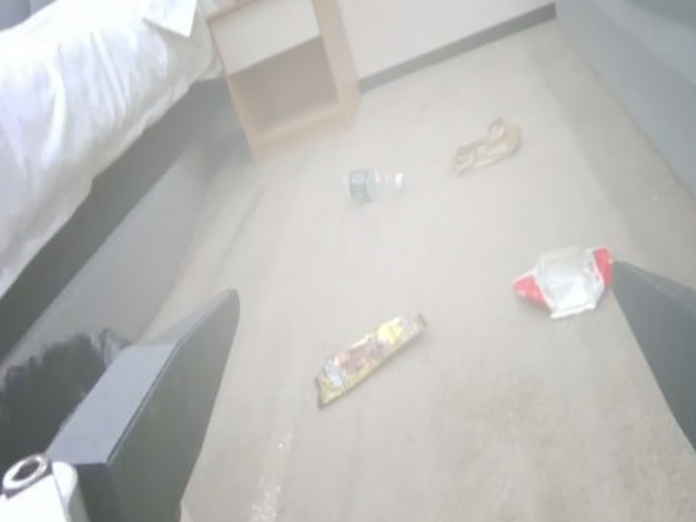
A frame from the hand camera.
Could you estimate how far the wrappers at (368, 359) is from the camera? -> 31.9 in
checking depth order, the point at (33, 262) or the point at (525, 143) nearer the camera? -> The point at (33, 262)
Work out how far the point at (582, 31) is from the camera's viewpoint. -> 51.1 in
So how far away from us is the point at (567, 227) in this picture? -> 33.7 in
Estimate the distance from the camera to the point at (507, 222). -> 37.2 in
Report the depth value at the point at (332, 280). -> 41.6 in
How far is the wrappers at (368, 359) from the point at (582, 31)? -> 40.4 in
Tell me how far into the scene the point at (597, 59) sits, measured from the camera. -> 47.1 in
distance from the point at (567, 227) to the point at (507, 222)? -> 4.9 in
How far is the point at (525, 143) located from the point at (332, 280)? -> 21.9 in
